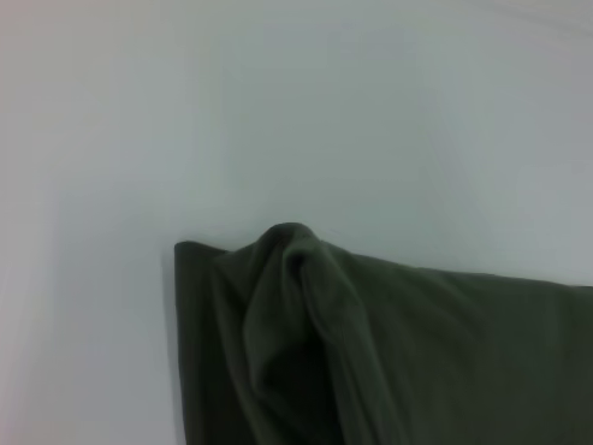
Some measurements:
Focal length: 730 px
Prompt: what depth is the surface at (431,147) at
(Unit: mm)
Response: 346 mm

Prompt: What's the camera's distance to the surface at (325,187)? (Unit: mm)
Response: 305 mm

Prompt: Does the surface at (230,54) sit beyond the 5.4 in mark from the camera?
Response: yep

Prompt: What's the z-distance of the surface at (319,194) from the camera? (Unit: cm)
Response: 30.1 cm

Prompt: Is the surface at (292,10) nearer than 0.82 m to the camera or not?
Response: yep

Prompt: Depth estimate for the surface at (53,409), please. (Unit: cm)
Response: 21.3 cm

